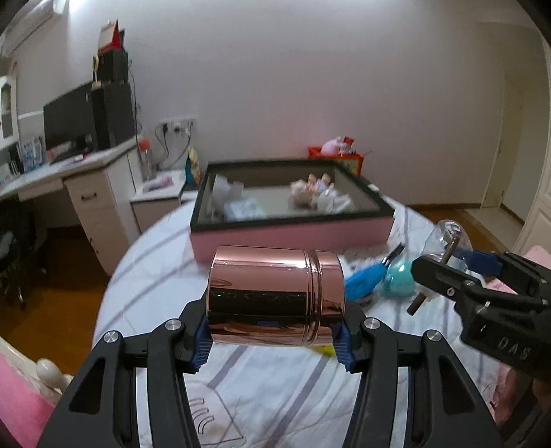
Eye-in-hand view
> Need depth of pixel column 403, row 58 from the camera. Reply in plain English.
Measured from the camera, pixel column 403, row 58 is 110.8cm away.
> What's nearer the camera in this picture, pixel column 252, row 71 or pixel column 92, row 128? Reply in plain English.
Looking at pixel column 252, row 71 and pixel column 92, row 128, what sits nearer the lens is pixel column 92, row 128.
> Which sits in front relative to the camera, pixel column 406, row 145 or pixel column 232, row 301? Reply in plain English.
Looking at pixel column 406, row 145 and pixel column 232, row 301, the camera sits closer to pixel column 232, row 301.
> Is pixel column 408, row 292 more distant from the camera than 30cm? Write 1 for yes and 0 for no.
0
> Depth to pixel column 133, row 77, please. Reply in plain English.
The range from the camera to pixel column 133, row 77 is 94.0cm.
> Straight-line distance, pixel column 232, row 301 to pixel column 133, row 77? Reply in plain English.
Measured point to point, pixel column 232, row 301 and pixel column 133, row 77 are 155.2cm apart.
